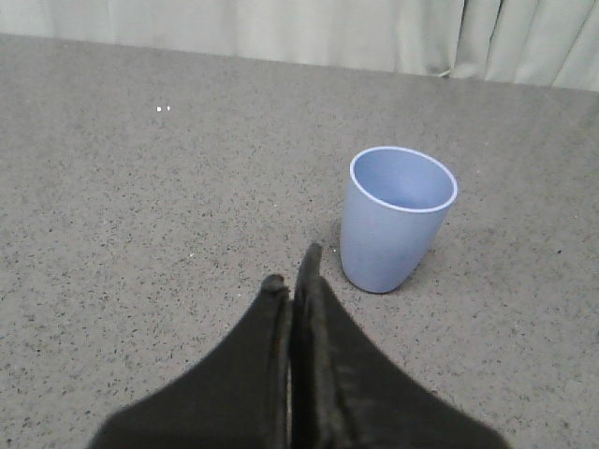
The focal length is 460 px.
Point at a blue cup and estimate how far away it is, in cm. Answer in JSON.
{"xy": [402, 191], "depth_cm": 38.1}
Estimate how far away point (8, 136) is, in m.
0.491
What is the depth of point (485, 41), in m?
0.707
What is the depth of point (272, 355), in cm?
8.0
